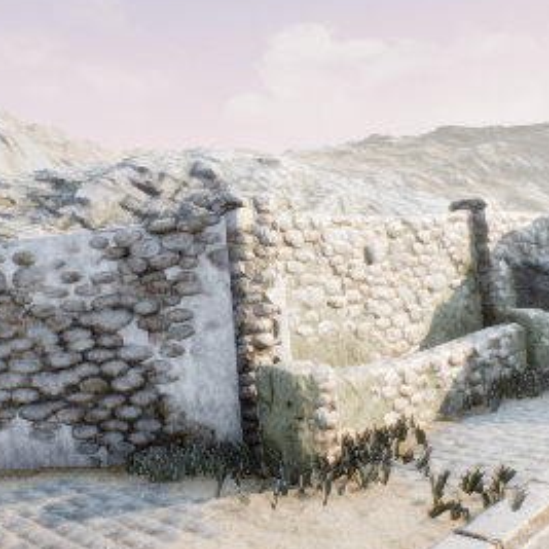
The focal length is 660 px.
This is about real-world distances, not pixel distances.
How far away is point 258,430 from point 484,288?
6.07 m

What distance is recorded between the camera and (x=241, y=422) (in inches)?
313

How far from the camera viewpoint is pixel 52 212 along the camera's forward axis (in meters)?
16.1

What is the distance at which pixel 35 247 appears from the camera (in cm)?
831

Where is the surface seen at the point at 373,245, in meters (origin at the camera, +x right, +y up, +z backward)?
(1.45, 0.46, -9.98)

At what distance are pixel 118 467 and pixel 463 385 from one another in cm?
510

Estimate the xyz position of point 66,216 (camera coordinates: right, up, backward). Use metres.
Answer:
(-5.07, 1.42, -15.59)

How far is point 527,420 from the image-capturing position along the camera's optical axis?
29.8 ft

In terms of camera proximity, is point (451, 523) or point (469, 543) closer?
point (469, 543)

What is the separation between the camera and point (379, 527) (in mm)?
5892

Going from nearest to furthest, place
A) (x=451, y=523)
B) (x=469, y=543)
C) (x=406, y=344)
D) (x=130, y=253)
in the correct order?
(x=469, y=543) < (x=451, y=523) < (x=130, y=253) < (x=406, y=344)

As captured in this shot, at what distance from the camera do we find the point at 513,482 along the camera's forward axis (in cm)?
680

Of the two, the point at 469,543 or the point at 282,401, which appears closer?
the point at 469,543

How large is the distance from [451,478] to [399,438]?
138cm

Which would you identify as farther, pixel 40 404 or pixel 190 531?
pixel 40 404

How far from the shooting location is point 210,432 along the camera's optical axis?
8.02m

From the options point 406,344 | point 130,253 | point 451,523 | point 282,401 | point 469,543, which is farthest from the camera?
point 406,344

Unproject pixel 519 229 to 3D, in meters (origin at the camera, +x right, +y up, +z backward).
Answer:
(4.92, 0.96, -13.67)

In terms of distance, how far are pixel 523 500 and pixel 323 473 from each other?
1907mm

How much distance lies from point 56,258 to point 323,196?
12.1 metres

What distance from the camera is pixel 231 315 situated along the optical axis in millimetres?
7933

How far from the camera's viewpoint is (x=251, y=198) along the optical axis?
795cm

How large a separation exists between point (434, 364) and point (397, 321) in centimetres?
109
